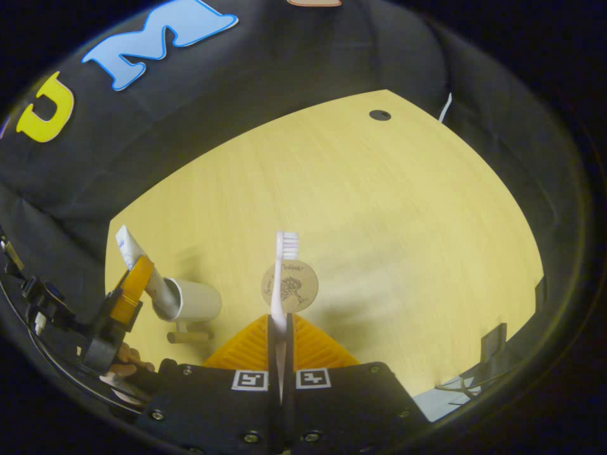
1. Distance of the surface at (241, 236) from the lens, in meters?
About 0.391 m
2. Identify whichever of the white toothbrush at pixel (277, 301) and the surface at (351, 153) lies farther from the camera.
The surface at (351, 153)
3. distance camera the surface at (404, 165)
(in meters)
About 0.357 m
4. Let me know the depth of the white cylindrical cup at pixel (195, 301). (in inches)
About 10.5 in
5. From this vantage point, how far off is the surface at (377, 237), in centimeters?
About 31.4 cm
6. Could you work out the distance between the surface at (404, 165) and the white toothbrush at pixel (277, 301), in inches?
About 14.3 in
